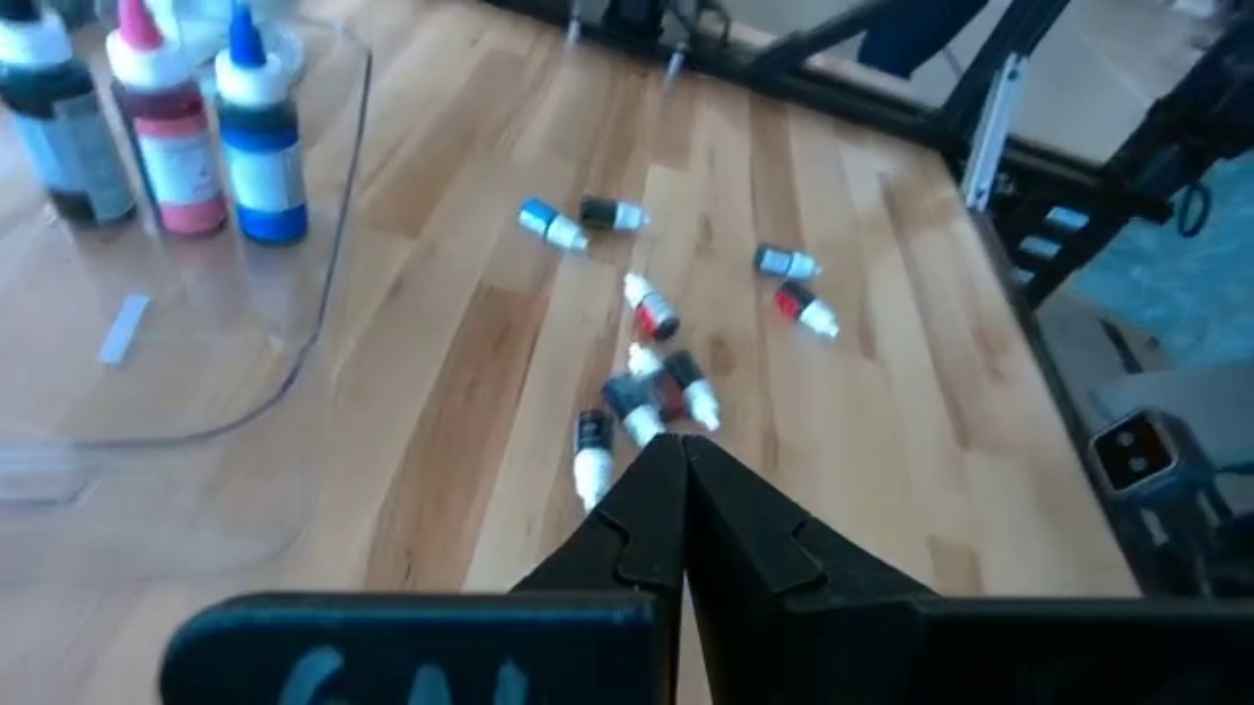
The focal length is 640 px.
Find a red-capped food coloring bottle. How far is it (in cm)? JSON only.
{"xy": [159, 96], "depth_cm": 28.4}
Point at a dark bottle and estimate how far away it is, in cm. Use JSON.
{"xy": [49, 96], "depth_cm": 27.8}
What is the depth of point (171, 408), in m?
0.278
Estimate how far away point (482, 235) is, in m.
0.408
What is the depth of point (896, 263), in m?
0.523
